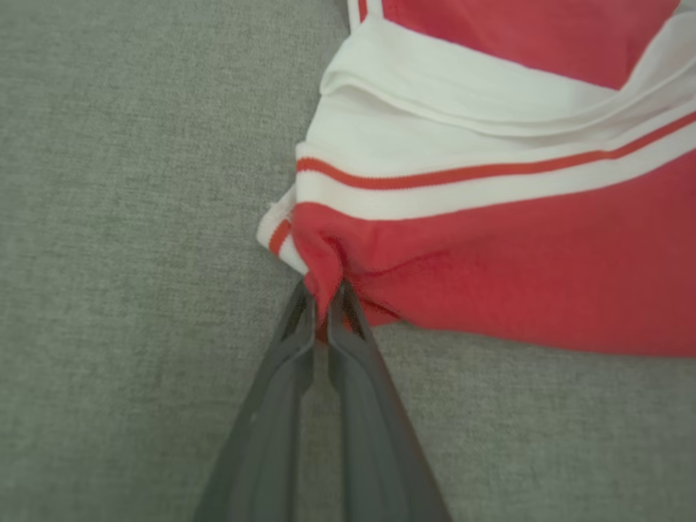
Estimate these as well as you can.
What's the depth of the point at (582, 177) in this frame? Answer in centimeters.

12.8 centimeters.

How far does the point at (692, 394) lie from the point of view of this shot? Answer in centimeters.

11.5 centimeters.

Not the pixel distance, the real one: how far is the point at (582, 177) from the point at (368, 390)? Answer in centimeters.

11.2 centimeters.

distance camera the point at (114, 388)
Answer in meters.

0.081 meters.

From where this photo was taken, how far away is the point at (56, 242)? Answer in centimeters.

8.8 centimeters.

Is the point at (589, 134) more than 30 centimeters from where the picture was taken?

No.

